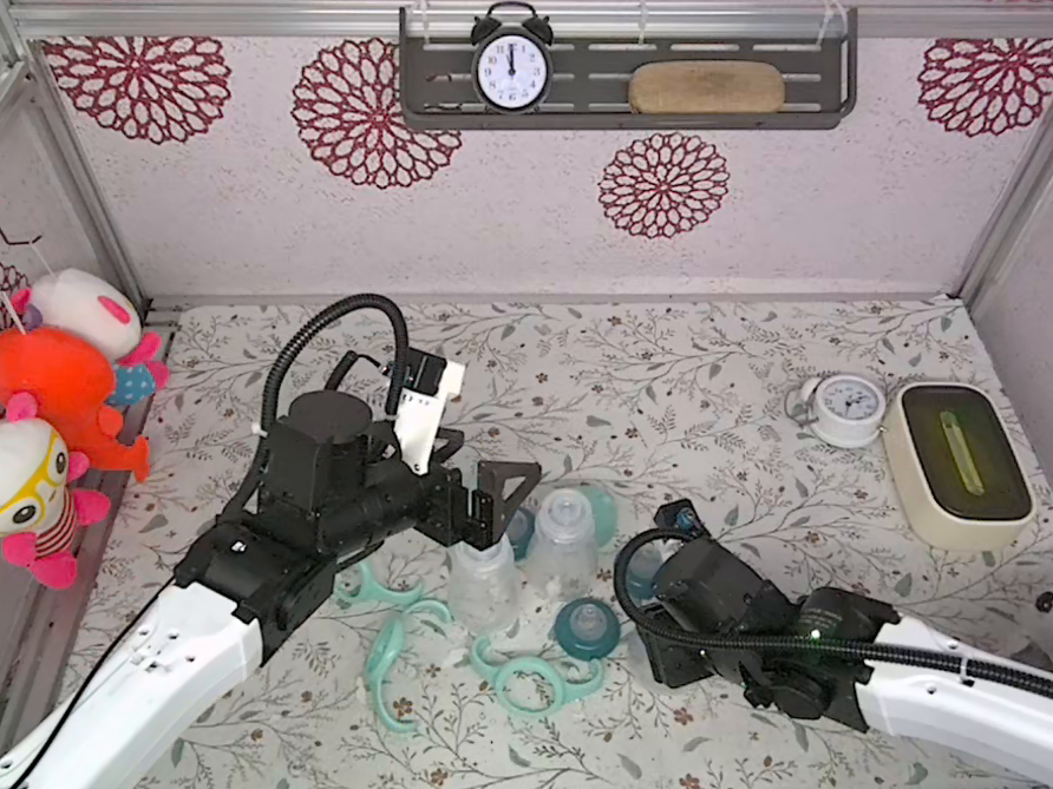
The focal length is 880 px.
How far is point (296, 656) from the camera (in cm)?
91.3
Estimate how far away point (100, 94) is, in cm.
103.3
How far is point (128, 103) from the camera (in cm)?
103.9
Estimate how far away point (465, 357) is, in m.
1.18
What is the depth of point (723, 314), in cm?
123.2
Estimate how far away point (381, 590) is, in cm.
92.5
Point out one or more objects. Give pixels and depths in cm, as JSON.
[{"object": "white plush red striped outfit", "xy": [11, 478], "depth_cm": 81.9}, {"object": "orange plush toy", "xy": [54, 368], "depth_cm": 89.1}, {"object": "wooden brush", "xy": [655, 87], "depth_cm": 92.6}, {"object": "white plush blue polka-dot outfit", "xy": [91, 306], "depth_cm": 95.2}, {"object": "black alarm clock", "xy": [512, 60], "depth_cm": 91.2}]
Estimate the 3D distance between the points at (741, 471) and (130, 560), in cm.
71.7
